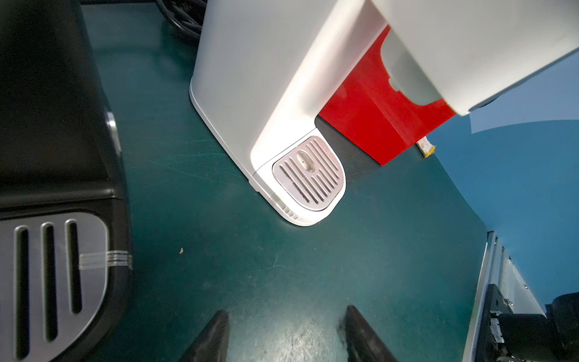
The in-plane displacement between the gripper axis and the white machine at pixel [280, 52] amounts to 0.4 centimetres left and 10.1 centimetres up.
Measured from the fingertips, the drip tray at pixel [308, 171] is 14.1 centimetres away.
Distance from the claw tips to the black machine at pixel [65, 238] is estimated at 12.3 centimetres.
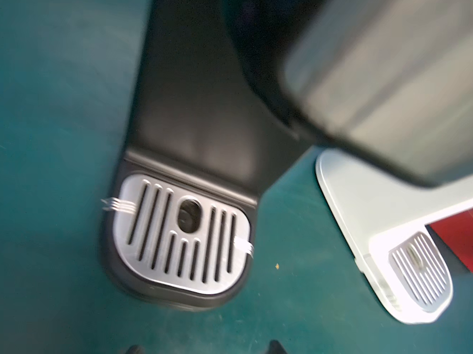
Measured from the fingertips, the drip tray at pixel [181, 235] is 8.2 centimetres away.
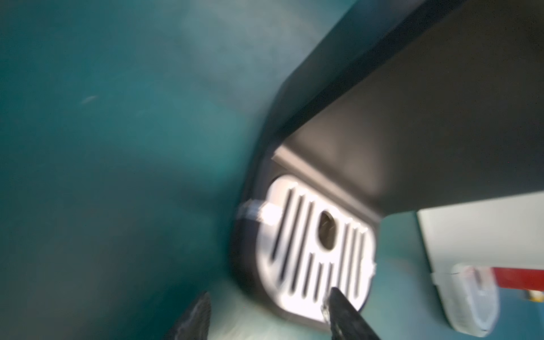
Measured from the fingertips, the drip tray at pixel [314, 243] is 4.8 centimetres away.
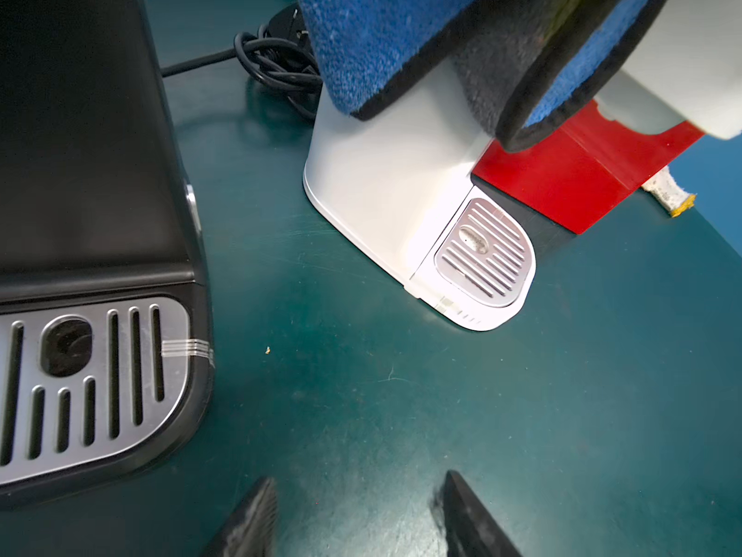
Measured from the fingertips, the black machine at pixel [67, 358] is 14.9 centimetres away.
